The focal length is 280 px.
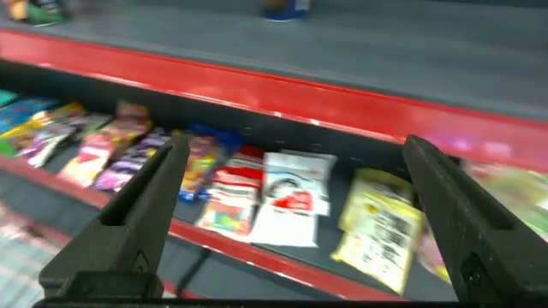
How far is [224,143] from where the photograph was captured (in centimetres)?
78.1

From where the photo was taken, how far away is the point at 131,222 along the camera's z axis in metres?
0.079

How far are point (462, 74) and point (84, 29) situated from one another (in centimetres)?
46.8

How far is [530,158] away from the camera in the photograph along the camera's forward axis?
0.235 meters

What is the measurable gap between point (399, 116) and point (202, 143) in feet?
1.998

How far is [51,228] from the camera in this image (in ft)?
3.816

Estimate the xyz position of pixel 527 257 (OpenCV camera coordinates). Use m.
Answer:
(0.061, 0.025, 0.068)

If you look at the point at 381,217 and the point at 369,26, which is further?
the point at 381,217

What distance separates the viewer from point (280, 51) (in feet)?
1.051

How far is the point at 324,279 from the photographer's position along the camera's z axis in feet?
1.875

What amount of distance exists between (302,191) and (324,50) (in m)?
0.379

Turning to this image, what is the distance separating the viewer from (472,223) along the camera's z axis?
0.261 ft

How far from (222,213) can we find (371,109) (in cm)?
46.9

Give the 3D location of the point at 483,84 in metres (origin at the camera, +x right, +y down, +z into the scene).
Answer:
(0.196, -0.067, 0.263)

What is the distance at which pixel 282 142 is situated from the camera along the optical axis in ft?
2.575

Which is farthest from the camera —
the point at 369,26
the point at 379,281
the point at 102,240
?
the point at 379,281

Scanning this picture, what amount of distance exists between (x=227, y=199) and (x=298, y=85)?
437 mm

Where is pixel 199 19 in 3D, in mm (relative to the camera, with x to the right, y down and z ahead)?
(-110, -202, 416)

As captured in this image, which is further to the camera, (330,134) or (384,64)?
(330,134)

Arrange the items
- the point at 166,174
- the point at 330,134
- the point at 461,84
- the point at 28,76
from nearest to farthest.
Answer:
the point at 166,174
the point at 461,84
the point at 330,134
the point at 28,76

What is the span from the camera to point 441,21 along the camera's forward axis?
15.38 inches

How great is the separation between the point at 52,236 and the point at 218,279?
74.7 cm

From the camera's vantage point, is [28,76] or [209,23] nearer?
[209,23]
